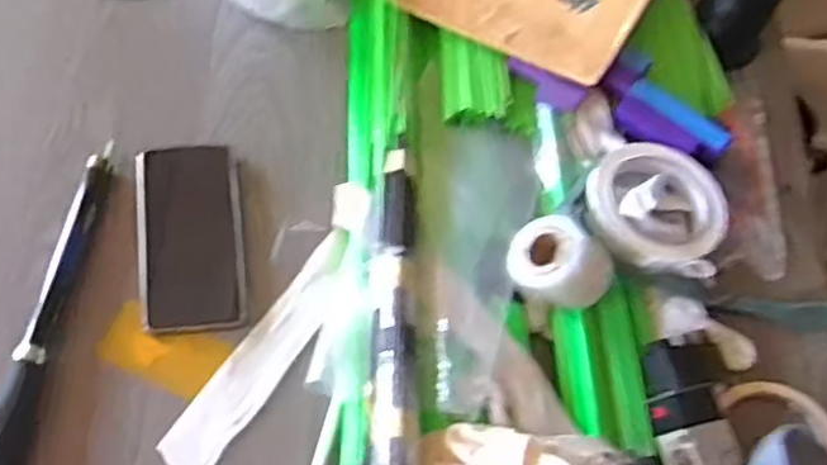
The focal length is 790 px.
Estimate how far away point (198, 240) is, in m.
0.61
